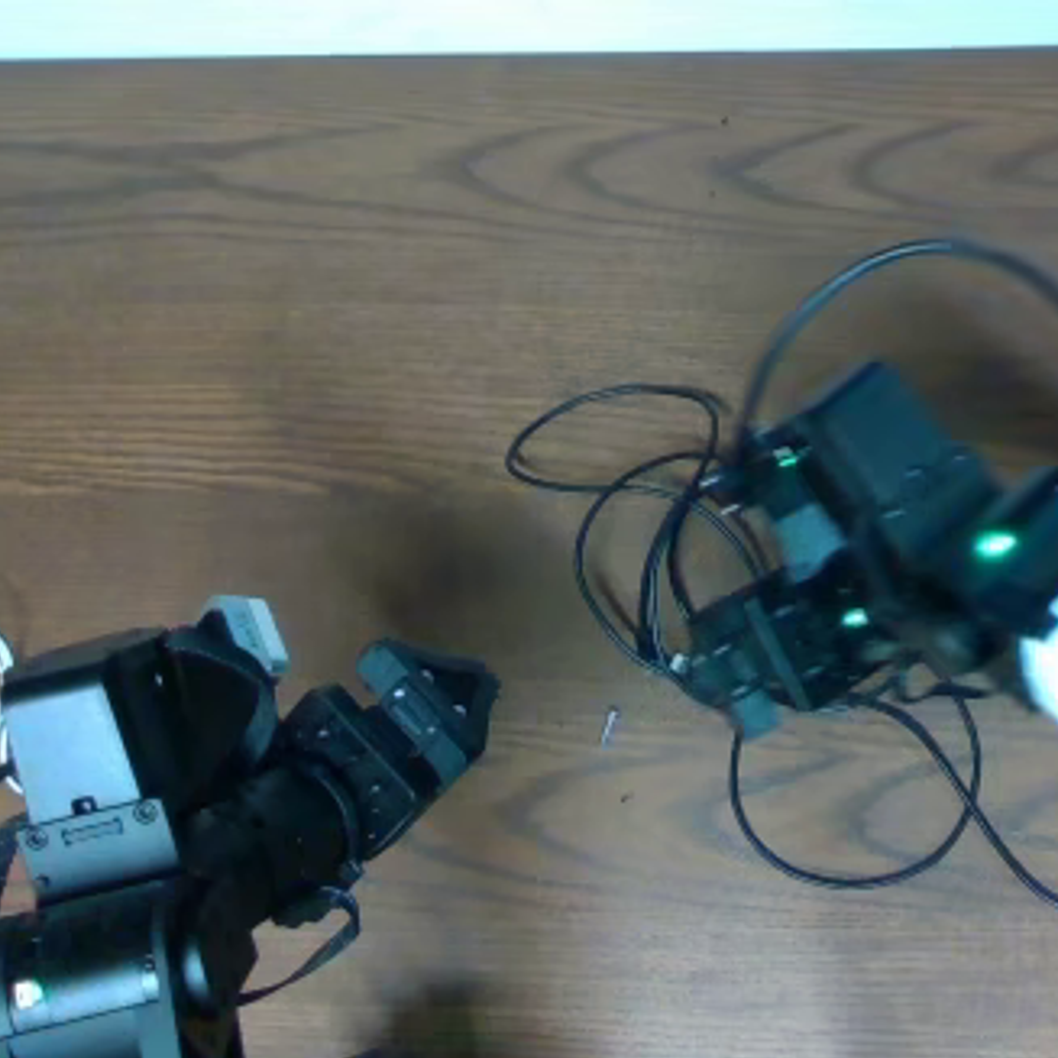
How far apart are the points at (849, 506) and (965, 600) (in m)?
0.09
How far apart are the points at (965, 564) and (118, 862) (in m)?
0.32
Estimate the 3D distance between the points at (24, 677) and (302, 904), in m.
0.18
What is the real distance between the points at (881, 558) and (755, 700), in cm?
10.5
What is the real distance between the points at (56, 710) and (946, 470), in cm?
33.8
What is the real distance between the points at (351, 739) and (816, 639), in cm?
21.9
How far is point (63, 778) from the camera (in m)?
0.50
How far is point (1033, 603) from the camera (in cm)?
52.6
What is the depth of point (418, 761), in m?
0.62
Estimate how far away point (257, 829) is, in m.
0.56
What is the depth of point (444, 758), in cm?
61.5
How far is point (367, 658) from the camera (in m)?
0.62
